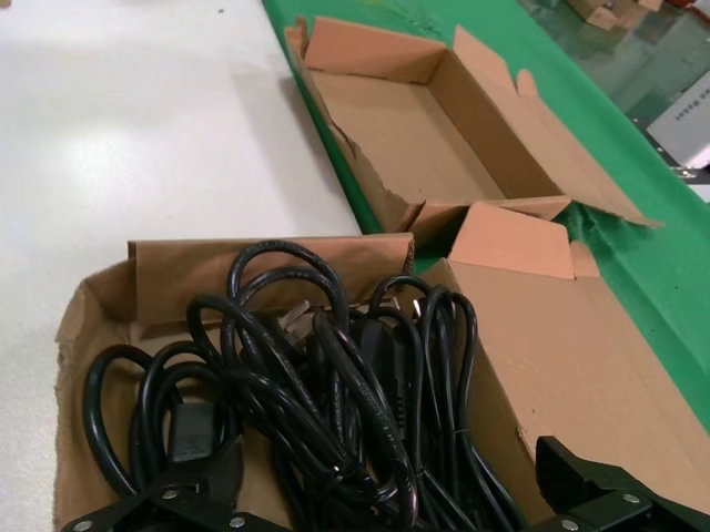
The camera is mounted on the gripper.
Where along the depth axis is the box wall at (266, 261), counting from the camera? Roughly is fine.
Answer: About 0.24 m
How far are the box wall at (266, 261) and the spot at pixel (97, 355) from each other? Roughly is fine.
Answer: About 0.09 m
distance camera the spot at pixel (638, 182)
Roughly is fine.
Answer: About 0.61 m
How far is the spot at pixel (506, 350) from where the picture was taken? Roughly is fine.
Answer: About 0.29 m
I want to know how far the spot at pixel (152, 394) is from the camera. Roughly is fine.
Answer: About 0.21 m
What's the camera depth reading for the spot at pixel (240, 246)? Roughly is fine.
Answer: About 0.23 m
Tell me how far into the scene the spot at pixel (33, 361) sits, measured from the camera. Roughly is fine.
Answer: About 0.22 m
